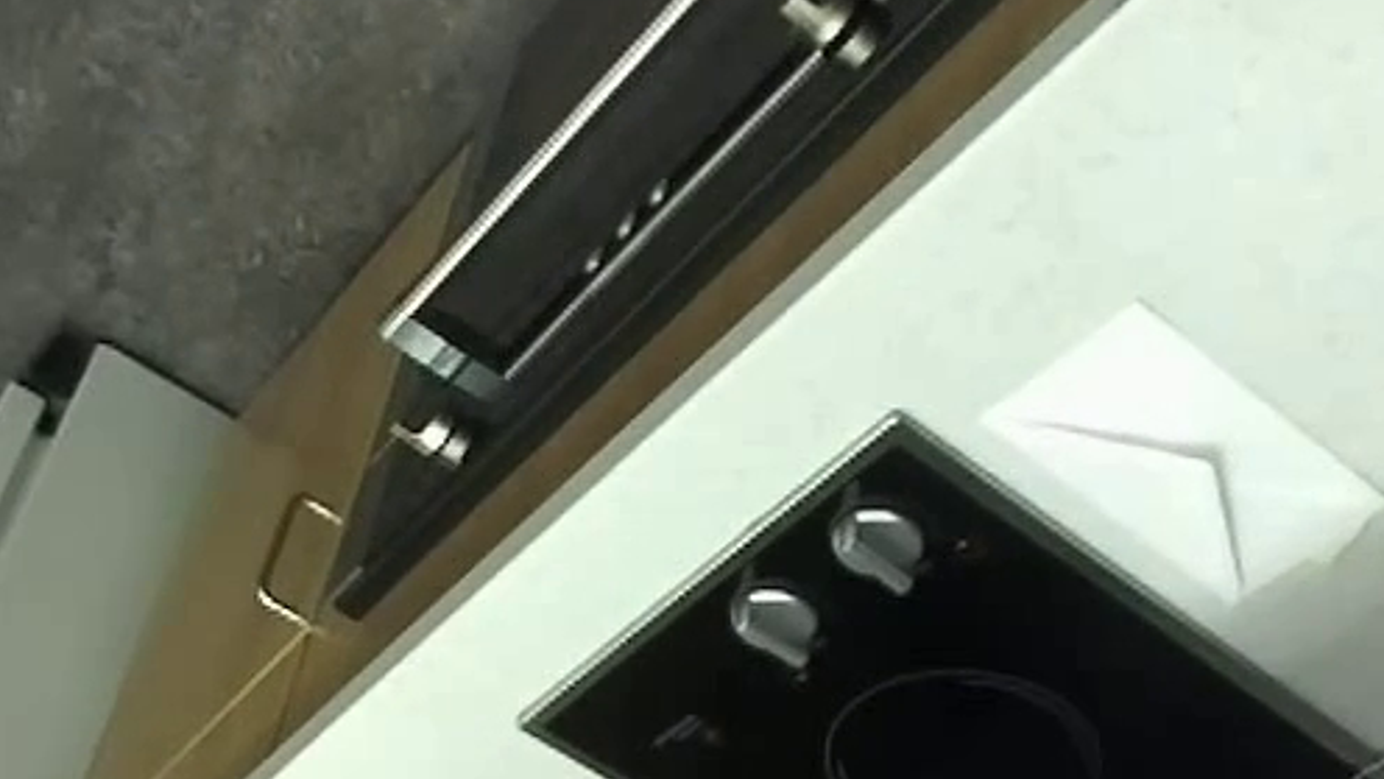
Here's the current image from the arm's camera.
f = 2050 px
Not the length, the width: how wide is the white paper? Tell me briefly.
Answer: To fit around the white paper, the fingers should spread 89 millimetres.
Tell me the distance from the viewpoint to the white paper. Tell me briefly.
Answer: The camera sees the white paper at a depth of 879 millimetres.
